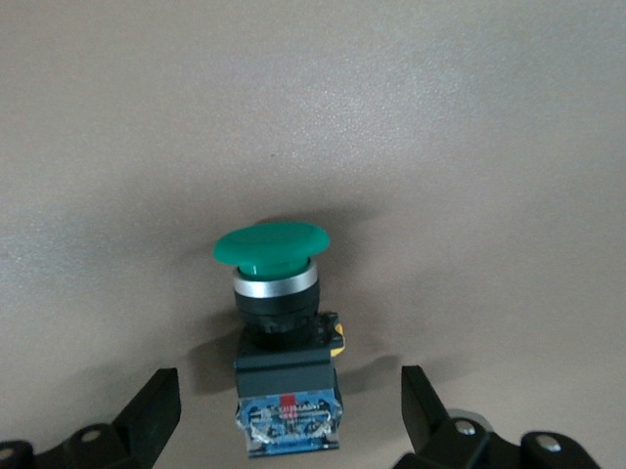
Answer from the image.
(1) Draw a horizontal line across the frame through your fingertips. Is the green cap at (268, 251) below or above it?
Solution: above
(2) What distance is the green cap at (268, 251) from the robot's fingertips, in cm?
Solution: 6
